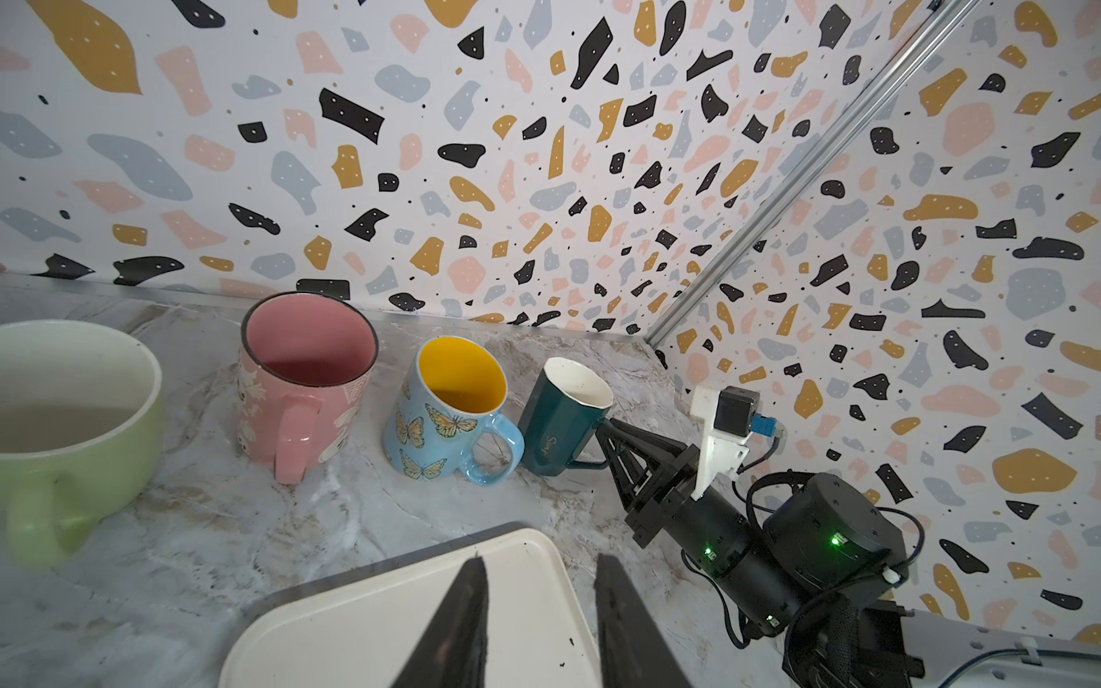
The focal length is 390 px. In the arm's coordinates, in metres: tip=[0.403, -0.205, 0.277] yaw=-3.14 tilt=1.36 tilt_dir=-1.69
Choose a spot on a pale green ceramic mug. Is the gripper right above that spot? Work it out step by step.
Pale green ceramic mug: at (86, 454)
Going straight down, the gripper lands: below the picture
Error right in the picture ≈ -0.169 m
Error up in the picture ≈ 0.082 m
Picture right, in the arm's axes = (cos(yaw), sin(yaw)) = (cos(-3.14), sin(-3.14)) = (-1.000, -0.002)
Picture up, in the arm's axes = (-sin(yaw), cos(yaw)) = (0.002, -1.000)
Move = error right · picture right + error up · picture up = -0.169 · (-1.000, -0.002) + 0.082 · (0.002, -1.000) = (0.169, -0.082) m
Target = tip + move = (0.403, -0.205) + (0.169, -0.082) = (0.572, -0.287) m
Distance to move = √(0.169² + (-0.082)²) = 0.188 m
Lined up (within 0.02 m)? 0.188 ≥ 0.02, so no
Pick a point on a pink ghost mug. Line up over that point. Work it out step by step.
Pink ghost mug: at (307, 337)
Going straight down, the gripper lands: below the picture
Error right in the picture ≈ -0.120 m
Error up in the picture ≈ 0.215 m
Picture right, in the arm's axes = (cos(yaw), sin(yaw)) = (cos(-3.14), sin(-3.14)) = (-1.000, -0.002)
Picture up, in the arm's axes = (-sin(yaw), cos(yaw)) = (0.002, -1.000)
Move = error right · picture right + error up · picture up = -0.120 · (-1.000, -0.002) + 0.215 · (0.002, -1.000) = (0.120, -0.215) m
Target = tip + move = (0.403, -0.205) + (0.120, -0.215) = (0.523, -0.420) m
Distance to move = √(0.120² + (-0.215)²) = 0.246 m
Lined up to begin with (within 0.02 m)? 0.246 ≥ 0.02, so no
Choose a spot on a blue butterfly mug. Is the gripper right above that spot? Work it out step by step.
Blue butterfly mug: at (437, 402)
Going straight down, the gripper lands: below the picture
Error right in the picture ≈ -0.010 m
Error up in the picture ≈ 0.176 m
Picture right, in the arm's axes = (cos(yaw), sin(yaw)) = (cos(-3.14), sin(-3.14)) = (-1.000, -0.002)
Picture up, in the arm's axes = (-sin(yaw), cos(yaw)) = (0.002, -1.000)
Move = error right · picture right + error up · picture up = -0.010 · (-1.000, -0.002) + 0.176 · (0.002, -1.000) = (0.010, -0.176) m
Target = tip + move = (0.403, -0.205) + (0.010, -0.176) = (0.413, -0.381) m
Distance to move = √(0.010² + (-0.176)²) = 0.176 m
Lined up (within 0.02 m)? 0.176 ≥ 0.02, so no
